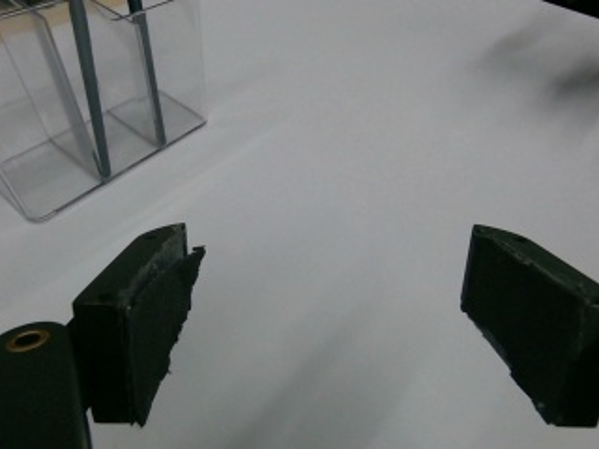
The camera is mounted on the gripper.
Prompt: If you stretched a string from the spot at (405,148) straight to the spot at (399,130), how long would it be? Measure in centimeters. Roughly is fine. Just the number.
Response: 2

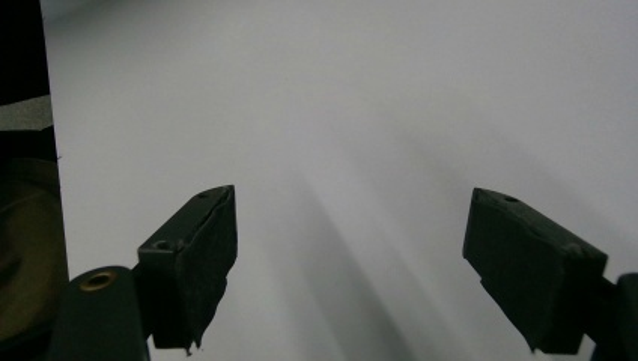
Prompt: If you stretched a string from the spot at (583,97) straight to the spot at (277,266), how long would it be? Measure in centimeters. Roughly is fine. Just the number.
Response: 17

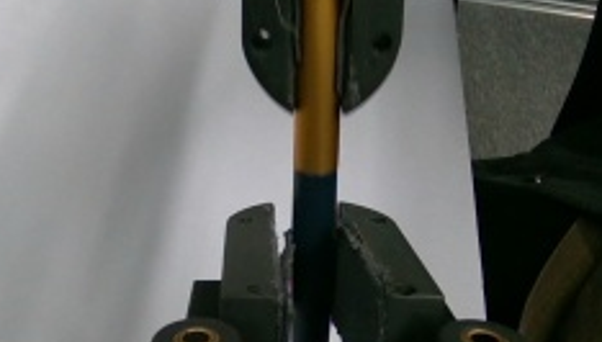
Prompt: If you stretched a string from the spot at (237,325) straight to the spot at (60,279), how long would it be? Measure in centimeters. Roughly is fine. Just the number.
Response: 16

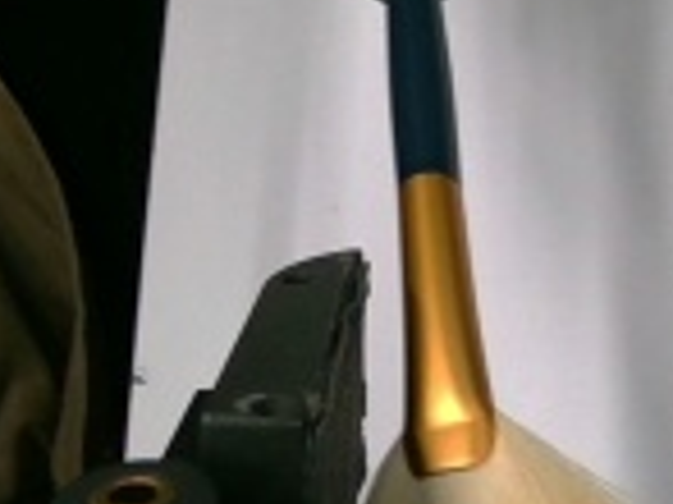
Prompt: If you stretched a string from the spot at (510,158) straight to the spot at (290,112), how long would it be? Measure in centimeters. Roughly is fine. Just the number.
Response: 5

